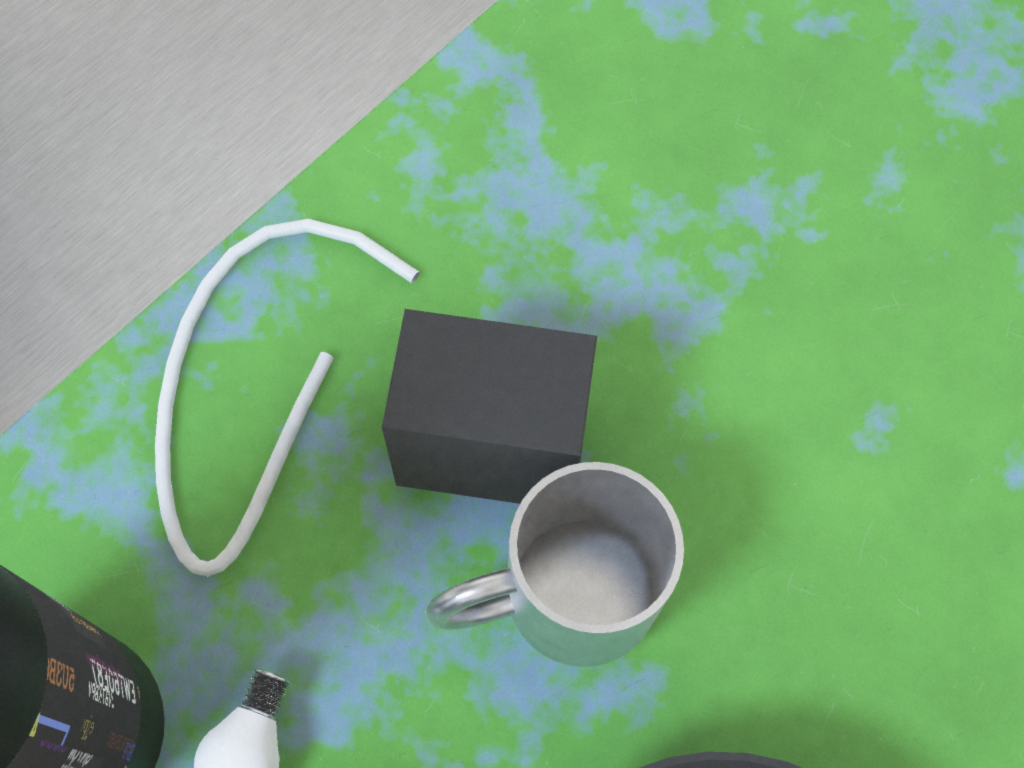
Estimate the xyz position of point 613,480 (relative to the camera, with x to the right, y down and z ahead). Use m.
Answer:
(0.041, 0.039, 0.518)

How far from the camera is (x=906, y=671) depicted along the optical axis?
563mm

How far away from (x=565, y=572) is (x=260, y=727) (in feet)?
0.48

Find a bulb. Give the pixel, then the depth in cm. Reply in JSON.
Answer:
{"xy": [247, 729], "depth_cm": 52.2}

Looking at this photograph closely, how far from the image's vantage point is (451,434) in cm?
51.1

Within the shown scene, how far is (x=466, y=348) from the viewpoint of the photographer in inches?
20.65

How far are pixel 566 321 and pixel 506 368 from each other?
10.6 centimetres

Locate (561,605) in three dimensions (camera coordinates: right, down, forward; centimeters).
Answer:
(2.2, 9.8, 56.7)

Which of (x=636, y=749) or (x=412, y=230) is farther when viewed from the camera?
(x=412, y=230)

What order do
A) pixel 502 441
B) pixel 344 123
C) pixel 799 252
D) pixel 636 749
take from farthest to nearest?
pixel 344 123, pixel 799 252, pixel 636 749, pixel 502 441

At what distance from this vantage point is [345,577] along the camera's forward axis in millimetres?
575

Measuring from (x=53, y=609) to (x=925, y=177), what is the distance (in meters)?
0.46

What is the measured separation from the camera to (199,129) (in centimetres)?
161.9

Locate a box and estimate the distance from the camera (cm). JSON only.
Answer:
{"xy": [485, 404], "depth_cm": 51.6}

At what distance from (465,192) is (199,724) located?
28.2cm

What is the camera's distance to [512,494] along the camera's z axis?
1.885ft

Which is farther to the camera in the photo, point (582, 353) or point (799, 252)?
point (799, 252)

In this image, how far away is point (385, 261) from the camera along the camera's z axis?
0.62 meters

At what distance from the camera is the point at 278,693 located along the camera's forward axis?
1.761 ft
